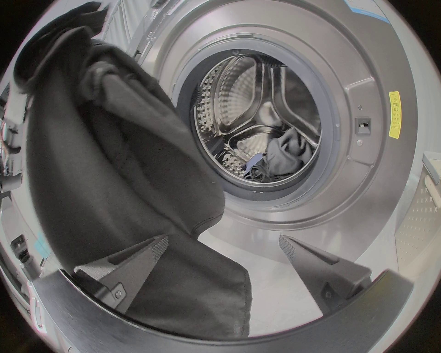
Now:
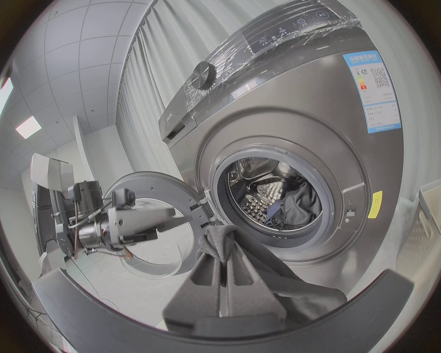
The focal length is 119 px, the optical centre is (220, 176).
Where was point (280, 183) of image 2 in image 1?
[263, 134]
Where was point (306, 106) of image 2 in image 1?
out of view
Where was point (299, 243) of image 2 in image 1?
[287, 193]
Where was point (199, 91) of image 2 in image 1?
[157, 10]
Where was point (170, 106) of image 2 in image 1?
[132, 41]
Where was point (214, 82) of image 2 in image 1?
out of view
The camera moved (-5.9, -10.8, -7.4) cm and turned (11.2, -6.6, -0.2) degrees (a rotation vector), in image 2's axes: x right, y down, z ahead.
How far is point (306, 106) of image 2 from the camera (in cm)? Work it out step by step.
Same point in image 1: out of view, so can't triangulate
Estimated depth: about 13.4 cm
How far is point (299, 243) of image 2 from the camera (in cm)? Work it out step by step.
Same point in image 1: (287, 193)
Lens distortion: too large to triangulate
Estimated depth: about 26.3 cm
